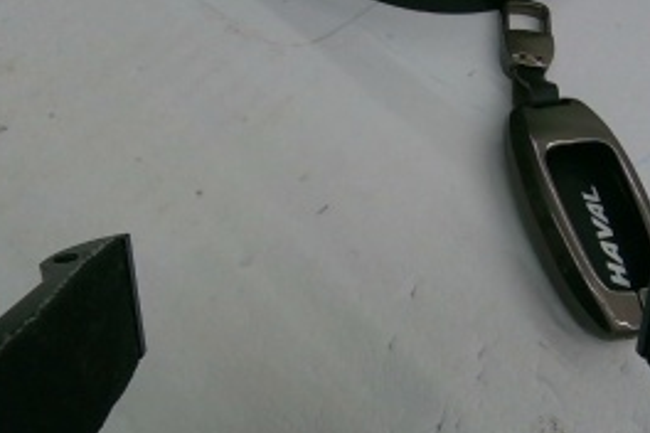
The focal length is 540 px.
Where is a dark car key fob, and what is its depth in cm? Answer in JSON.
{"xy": [592, 215], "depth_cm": 18.0}
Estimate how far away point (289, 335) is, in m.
0.168
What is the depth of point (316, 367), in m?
0.164
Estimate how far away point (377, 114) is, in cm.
20.7
